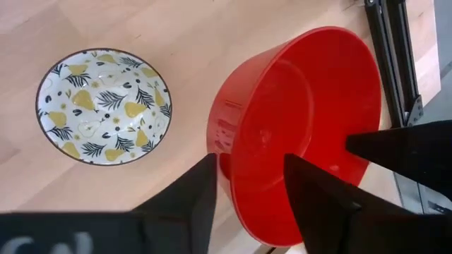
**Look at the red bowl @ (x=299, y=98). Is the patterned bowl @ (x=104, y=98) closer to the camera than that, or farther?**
farther

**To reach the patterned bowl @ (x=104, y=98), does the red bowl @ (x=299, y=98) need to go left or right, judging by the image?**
left

